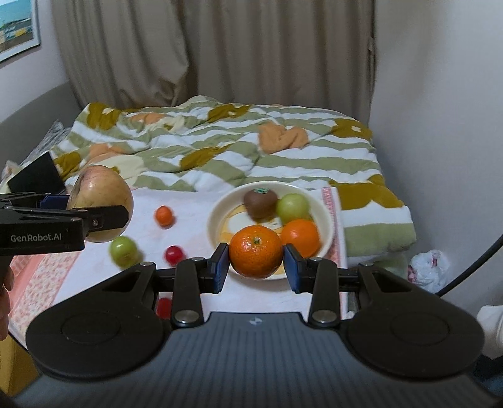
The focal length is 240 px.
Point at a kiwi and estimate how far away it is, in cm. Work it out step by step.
Location: (260, 203)
Endpoints: (255, 188), (269, 220)
Apparent size = sqrt((269 - 255)**2 + (220 - 188)**2) = 35 px
Actual size ~ 6.0 cm
Depth = focal length * actual size / apparent size = 240 * 6.0 / 35 = 41.1 cm
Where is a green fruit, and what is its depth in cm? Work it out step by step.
Location: (294, 208)
Endpoints: (276, 211), (309, 204)
Apparent size = sqrt((309 - 276)**2 + (211 - 204)**2) = 34 px
Actual size ~ 5.4 cm
Depth = focal length * actual size / apparent size = 240 * 5.4 / 34 = 38.1 cm
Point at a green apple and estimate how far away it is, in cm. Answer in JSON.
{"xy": [123, 251], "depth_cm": 31.2}
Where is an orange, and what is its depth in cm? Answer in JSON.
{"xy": [300, 237], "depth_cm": 31.9}
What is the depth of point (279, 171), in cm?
83.8
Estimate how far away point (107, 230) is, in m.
0.149
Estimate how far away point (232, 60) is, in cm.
128.4
